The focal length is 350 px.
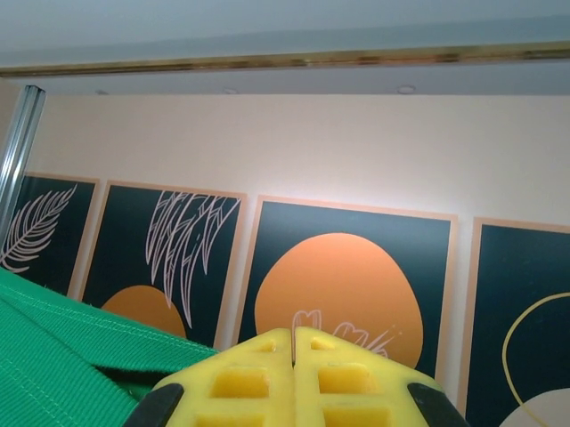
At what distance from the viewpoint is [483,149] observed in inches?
20.79

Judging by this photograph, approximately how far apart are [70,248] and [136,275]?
0.598 ft

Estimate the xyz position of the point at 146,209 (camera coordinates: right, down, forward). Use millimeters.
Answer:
(-275, -16, 699)

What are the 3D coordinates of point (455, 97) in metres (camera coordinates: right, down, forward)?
(0.272, -0.191, 0.556)

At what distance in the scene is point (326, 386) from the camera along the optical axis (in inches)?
2.80

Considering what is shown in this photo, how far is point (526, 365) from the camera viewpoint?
0.462 metres

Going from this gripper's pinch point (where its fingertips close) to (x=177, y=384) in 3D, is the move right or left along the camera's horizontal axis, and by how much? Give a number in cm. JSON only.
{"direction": "left", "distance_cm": 2.2}

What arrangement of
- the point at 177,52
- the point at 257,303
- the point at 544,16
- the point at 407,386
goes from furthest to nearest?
the point at 177,52 → the point at 257,303 → the point at 544,16 → the point at 407,386

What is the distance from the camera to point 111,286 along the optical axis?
68.8 cm

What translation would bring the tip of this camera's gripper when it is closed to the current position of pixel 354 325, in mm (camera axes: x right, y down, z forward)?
(104, 131, 445)

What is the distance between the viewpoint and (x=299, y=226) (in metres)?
0.597

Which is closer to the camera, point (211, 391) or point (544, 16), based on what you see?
point (211, 391)

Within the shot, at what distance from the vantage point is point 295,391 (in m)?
0.061

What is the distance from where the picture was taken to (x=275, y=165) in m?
0.633

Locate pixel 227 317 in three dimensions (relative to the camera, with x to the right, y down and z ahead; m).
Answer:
(-0.098, 0.172, 0.605)

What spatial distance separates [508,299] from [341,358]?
20.20 inches

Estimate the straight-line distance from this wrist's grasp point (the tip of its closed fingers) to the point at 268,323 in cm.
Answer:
50.8

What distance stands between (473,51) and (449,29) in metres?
0.049

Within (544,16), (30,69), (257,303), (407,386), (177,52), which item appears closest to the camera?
(407,386)

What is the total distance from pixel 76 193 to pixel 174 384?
82.8 centimetres

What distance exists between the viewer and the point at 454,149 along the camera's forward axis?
0.541m

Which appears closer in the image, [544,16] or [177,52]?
[544,16]

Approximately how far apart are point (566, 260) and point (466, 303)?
0.463ft

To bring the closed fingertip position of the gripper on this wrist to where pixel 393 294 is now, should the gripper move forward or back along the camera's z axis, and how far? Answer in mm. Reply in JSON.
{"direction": "forward", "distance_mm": 436}

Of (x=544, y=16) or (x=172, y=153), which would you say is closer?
(x=544, y=16)

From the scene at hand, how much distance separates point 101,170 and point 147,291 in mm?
292

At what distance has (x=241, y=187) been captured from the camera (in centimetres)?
64.5
